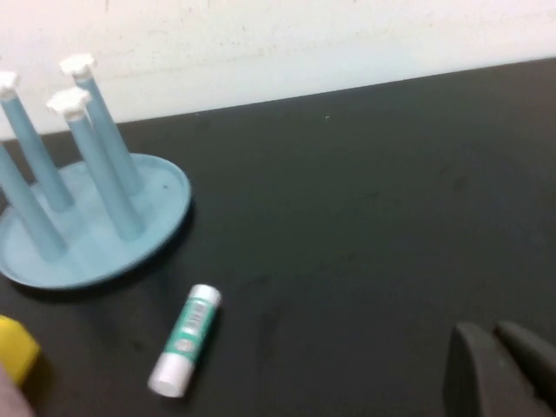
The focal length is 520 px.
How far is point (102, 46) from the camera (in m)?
0.545
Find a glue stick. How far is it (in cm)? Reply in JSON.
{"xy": [168, 380], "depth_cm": 31.3}
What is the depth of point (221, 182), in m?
0.480
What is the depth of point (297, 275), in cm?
38.1
